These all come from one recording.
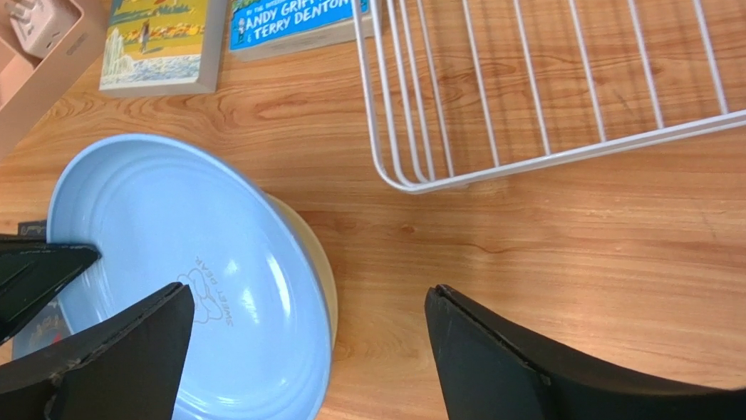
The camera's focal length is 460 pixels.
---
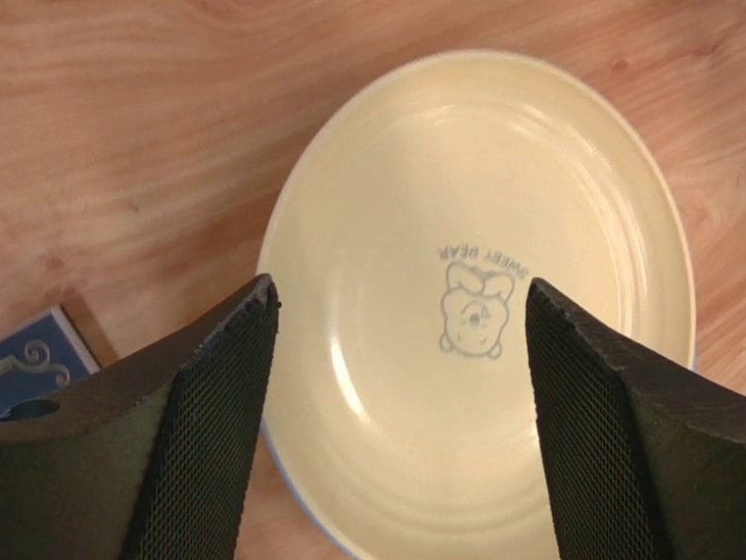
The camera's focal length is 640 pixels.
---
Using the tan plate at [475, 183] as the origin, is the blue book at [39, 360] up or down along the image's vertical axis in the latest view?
down
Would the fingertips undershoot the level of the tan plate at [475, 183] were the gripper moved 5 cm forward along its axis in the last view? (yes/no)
yes
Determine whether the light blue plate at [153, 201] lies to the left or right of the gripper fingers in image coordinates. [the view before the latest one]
left
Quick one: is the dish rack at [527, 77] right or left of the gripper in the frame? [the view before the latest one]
right
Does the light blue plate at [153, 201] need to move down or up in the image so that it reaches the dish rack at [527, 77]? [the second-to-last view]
up
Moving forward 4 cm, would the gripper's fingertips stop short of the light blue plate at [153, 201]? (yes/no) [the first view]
yes
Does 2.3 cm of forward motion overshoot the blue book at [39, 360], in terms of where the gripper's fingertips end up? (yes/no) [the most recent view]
yes
